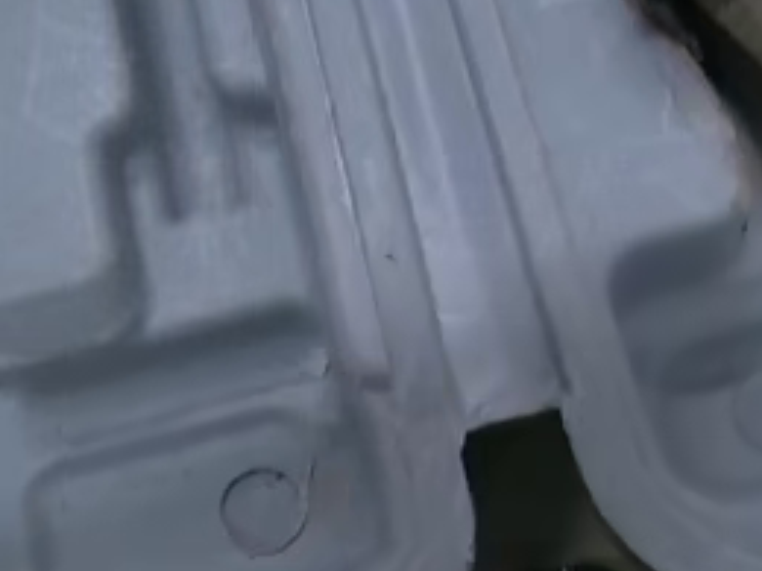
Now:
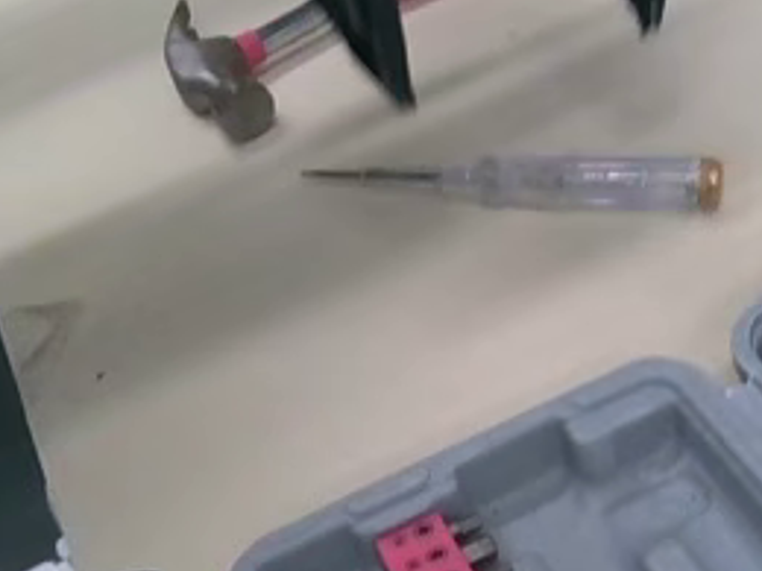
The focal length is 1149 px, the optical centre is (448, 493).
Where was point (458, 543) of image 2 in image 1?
out of view
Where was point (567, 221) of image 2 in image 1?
out of view
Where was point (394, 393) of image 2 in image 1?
out of view
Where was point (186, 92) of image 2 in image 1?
out of view
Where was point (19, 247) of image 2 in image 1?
out of view
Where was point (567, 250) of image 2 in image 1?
out of view
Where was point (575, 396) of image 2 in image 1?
out of view
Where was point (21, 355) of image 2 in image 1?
out of view
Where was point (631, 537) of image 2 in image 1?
out of view
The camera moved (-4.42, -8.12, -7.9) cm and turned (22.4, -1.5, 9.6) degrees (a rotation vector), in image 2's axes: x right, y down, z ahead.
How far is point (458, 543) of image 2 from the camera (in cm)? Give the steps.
In image 1: out of view, so can't triangulate
Depth by eye ~ 26.4 cm
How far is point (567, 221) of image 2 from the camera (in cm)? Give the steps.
In image 1: out of view, so can't triangulate
Depth by eye ~ 33.9 cm
